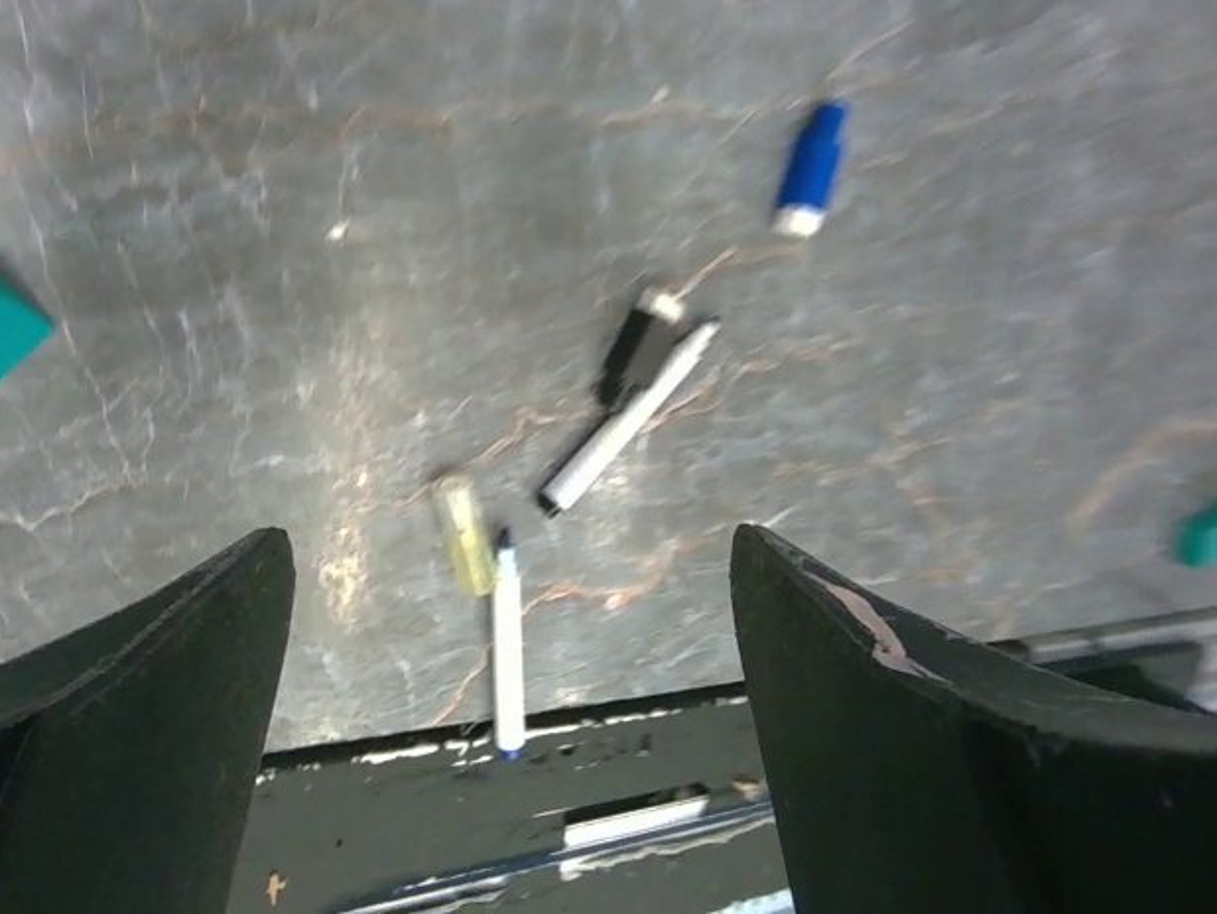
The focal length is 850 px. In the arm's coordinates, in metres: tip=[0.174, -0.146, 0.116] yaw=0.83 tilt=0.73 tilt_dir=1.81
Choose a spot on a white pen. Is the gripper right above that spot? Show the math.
White pen: pixel (566, 485)
Spot straight below the gripper: (342, 411)
Gap right in the image ≈ 0.068 m
Gap up in the image ≈ -0.031 m
Image right, in the arm's axes = (cos(yaw), sin(yaw)) = (cos(0.83), sin(0.83)) = (0.675, 0.738)
Image up, in the arm's axes = (-sin(yaw), cos(yaw)) = (-0.738, 0.675)
Move = gap right · image right + gap up · image up = 0.068 · (0.675, 0.738) + (-0.031) · (-0.738, 0.675) = (0.069, 0.029) m
Goal = tip + move = (0.174, -0.146) + (0.069, 0.029) = (0.243, -0.117) m
Distance to move = √(0.069² + 0.029²) = 0.075 m
Lined up (within 0.02 m)? 0.075 ≥ 0.02, so no
